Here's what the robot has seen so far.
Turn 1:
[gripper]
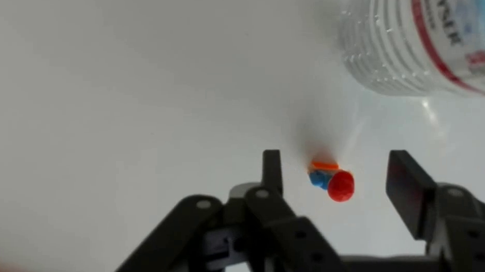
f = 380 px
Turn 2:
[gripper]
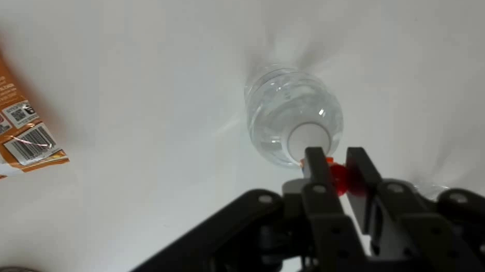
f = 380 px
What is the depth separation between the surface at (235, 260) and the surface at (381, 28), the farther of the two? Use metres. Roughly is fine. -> 0.27 m
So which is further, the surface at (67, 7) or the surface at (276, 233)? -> The surface at (67, 7)
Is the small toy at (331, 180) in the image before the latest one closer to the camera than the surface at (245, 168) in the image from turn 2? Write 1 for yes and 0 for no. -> 1
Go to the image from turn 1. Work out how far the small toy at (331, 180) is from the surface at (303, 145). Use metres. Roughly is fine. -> 0.04 m
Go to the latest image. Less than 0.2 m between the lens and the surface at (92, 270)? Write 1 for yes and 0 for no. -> 0
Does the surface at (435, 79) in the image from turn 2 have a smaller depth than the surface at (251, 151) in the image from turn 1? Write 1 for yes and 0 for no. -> 0
